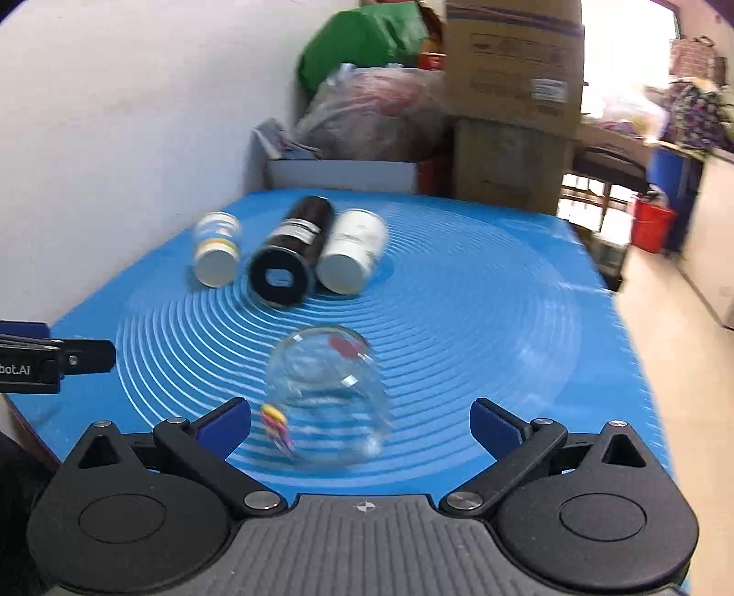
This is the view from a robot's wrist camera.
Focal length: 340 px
- d(the blue mat at (482, 321), the spot at pixel (221, 355)): 24.4 cm.
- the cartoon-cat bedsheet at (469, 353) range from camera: Not in view.
